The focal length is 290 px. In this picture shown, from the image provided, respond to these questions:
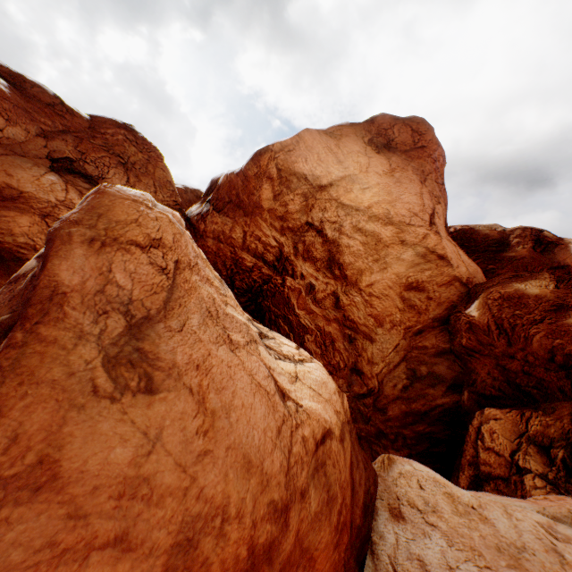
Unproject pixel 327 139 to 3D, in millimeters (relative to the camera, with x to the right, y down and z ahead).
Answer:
(2595, -9125, 17859)

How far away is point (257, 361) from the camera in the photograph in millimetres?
5922

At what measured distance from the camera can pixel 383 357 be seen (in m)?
16.0

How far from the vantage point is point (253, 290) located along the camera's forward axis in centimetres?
2148

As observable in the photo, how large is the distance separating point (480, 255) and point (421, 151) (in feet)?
47.9

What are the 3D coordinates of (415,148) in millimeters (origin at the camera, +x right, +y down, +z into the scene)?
(9412, -9998, 20844)

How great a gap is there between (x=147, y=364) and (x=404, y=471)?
7.24m

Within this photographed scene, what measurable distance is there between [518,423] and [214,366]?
540 inches

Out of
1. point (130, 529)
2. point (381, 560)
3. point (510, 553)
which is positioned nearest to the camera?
point (130, 529)

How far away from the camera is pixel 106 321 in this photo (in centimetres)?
431

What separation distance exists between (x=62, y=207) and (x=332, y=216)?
13.4 meters

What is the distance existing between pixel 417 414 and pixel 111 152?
25.9m

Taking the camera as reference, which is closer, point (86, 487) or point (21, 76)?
point (86, 487)

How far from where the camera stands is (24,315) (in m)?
3.75

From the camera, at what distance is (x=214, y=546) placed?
11.7 ft

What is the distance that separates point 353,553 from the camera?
21.1 ft

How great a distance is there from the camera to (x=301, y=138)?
57.0 ft

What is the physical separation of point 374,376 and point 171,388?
554 inches

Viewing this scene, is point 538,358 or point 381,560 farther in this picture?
point 538,358

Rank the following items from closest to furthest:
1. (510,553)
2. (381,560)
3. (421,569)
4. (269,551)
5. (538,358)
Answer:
(269,551) → (510,553) → (421,569) → (381,560) → (538,358)

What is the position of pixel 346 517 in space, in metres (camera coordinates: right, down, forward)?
(1.30, 4.99, 6.18)

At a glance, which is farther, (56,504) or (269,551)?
(269,551)

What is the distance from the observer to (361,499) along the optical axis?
23.2 ft
